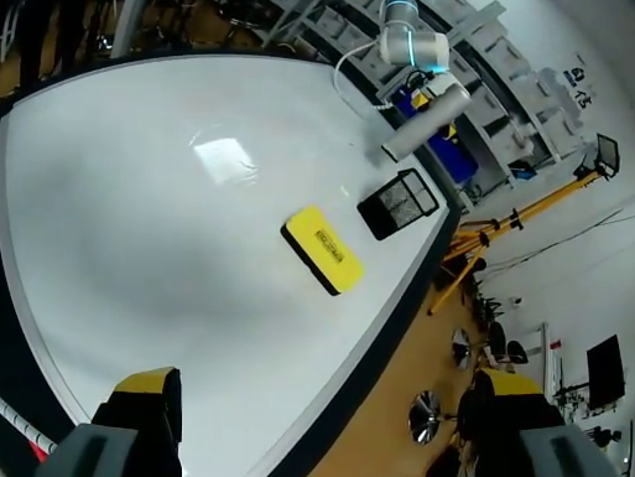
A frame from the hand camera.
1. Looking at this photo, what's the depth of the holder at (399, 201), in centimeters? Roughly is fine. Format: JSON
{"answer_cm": 38}
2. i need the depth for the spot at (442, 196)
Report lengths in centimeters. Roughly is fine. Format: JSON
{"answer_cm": 72}
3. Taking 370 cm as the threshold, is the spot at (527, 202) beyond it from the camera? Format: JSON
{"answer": false}
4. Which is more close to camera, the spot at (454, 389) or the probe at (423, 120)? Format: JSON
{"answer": "probe at (423, 120)"}
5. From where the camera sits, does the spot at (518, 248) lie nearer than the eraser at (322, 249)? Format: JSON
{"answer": false}
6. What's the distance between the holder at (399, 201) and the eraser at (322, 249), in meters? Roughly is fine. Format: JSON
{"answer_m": 0.16}
